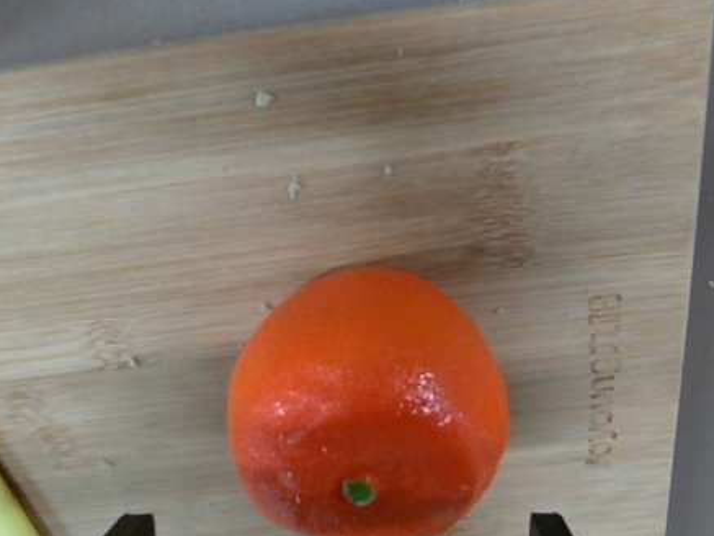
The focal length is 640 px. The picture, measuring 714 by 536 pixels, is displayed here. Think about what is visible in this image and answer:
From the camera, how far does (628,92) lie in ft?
0.53

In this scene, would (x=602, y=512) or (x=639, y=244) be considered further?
(x=602, y=512)

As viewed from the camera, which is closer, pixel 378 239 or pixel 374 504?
pixel 374 504

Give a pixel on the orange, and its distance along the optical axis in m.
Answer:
(370, 409), 0.140 m

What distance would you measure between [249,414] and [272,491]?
0.02 metres

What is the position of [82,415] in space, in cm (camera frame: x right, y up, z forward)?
(-9.0, -4.9, 21.0)

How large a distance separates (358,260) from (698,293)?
11.2 centimetres

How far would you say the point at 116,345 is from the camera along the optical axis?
0.20m

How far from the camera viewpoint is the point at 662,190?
0.563 feet

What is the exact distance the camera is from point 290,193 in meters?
0.18

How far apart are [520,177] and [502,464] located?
10.2cm

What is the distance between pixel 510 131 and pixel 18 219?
138 mm

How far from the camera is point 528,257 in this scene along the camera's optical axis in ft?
0.59

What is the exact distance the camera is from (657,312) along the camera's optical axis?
0.617ft

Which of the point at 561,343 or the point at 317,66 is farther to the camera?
the point at 561,343

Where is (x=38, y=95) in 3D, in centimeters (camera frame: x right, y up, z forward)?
(-8.2, 4.4, 16.7)

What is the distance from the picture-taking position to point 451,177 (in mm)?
172

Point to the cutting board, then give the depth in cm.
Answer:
(347, 134), 16.8 cm

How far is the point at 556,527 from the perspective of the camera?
136mm
